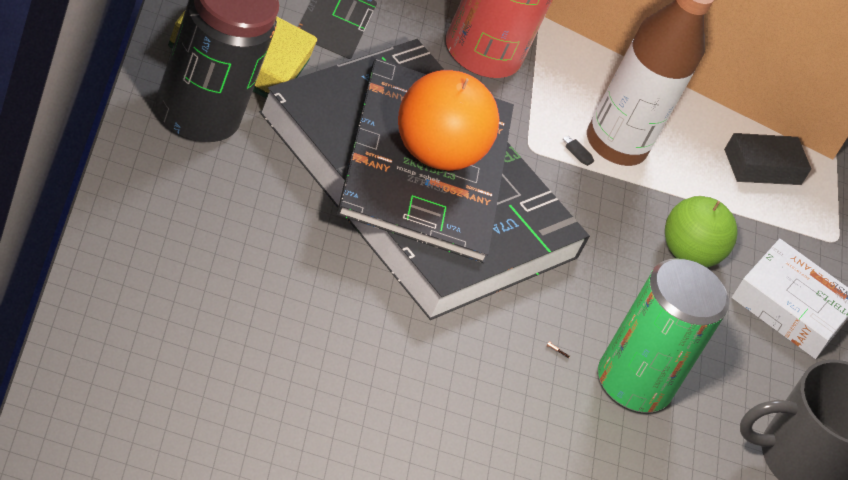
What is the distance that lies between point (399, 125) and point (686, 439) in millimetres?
344

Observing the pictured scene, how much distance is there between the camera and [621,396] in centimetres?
193.6

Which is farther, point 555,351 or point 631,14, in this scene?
point 631,14

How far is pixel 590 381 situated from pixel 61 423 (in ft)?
1.448

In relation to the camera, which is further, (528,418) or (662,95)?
(662,95)

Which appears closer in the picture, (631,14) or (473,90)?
(473,90)

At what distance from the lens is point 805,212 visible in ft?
7.119

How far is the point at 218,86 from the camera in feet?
6.361

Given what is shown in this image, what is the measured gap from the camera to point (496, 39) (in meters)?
2.115

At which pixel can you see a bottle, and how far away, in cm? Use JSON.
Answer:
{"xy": [649, 82], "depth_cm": 206.3}

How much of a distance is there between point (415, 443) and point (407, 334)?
0.108 m

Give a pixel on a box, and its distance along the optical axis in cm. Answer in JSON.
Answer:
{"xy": [795, 298], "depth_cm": 205.3}

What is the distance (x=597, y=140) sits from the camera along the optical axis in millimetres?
2129

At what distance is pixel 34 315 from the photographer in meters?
1.821

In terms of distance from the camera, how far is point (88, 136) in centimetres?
313.9

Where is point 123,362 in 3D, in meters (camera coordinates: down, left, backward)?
(0.092, 0.225, -1.817)

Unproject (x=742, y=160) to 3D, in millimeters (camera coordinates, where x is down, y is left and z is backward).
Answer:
(-71, -283, -2158)

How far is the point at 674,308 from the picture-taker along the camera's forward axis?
1862 mm

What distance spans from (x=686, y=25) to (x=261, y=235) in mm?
401
